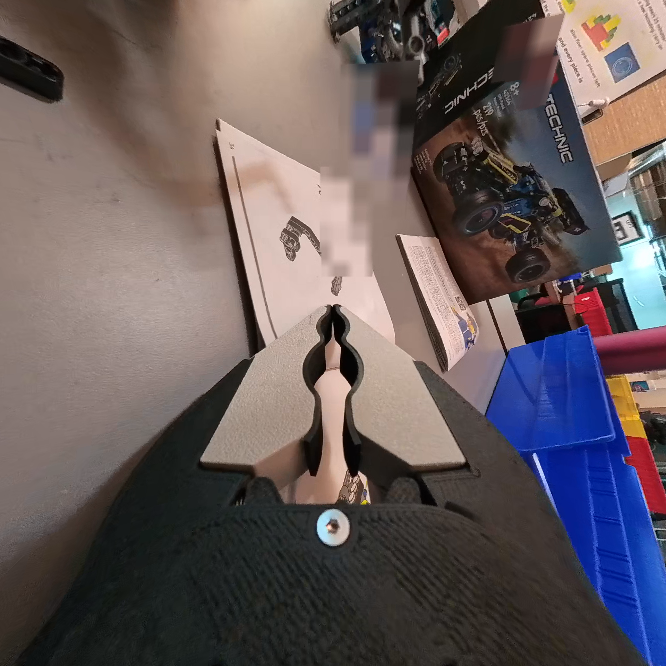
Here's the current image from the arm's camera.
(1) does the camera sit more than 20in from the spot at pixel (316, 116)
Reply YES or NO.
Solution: NO.
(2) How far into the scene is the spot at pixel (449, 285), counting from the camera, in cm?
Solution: 31.5cm.
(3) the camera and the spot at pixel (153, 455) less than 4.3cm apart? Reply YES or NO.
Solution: NO.
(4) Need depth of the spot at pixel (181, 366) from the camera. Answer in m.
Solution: 0.104m.
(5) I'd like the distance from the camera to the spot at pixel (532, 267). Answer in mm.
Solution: 292mm.
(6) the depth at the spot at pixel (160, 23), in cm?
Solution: 13.3cm.
